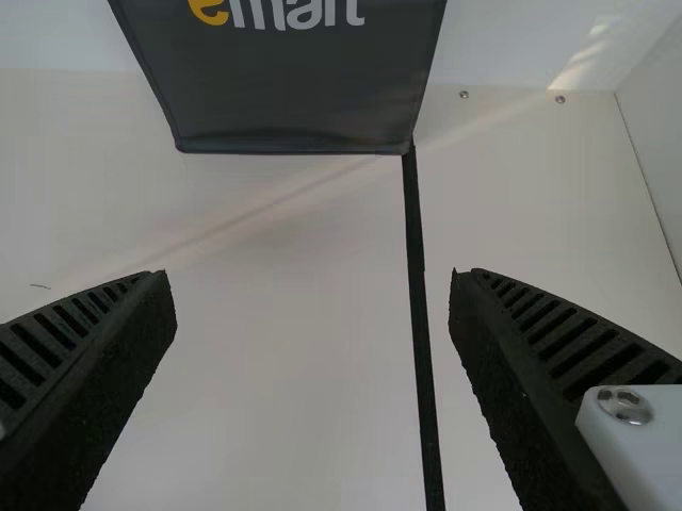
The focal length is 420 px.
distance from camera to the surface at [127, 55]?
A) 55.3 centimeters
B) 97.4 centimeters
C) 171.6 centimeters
A

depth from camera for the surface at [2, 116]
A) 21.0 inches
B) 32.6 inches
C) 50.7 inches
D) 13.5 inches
A

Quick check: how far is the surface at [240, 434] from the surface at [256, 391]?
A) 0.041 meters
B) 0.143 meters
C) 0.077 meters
A

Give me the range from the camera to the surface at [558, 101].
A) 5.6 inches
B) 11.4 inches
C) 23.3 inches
C

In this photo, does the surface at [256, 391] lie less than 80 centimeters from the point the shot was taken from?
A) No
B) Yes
B

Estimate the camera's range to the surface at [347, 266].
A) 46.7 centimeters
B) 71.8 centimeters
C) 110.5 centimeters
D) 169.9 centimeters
A

